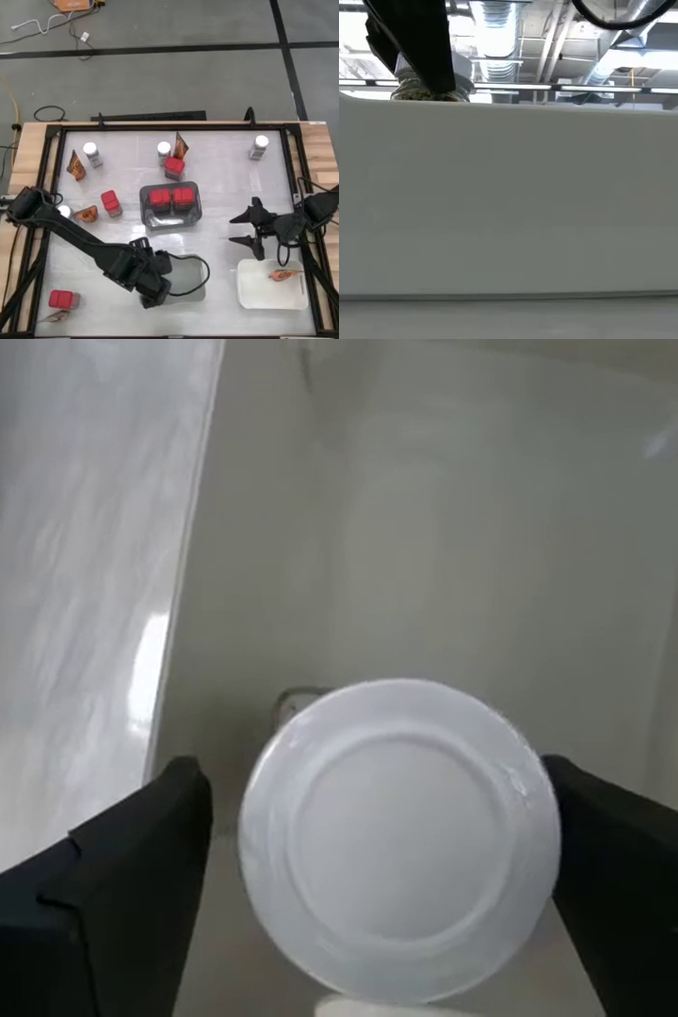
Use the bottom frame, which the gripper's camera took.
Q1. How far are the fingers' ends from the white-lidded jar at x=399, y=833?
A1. 31mm

